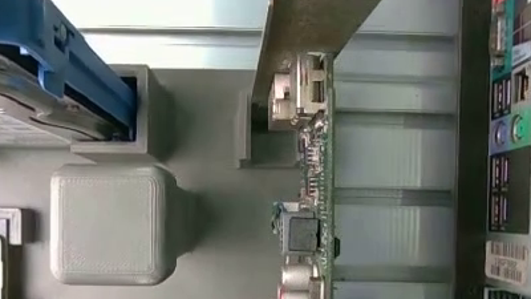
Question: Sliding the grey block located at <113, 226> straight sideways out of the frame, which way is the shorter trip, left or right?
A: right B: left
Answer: B

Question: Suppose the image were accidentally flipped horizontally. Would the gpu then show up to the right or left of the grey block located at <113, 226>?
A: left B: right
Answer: A

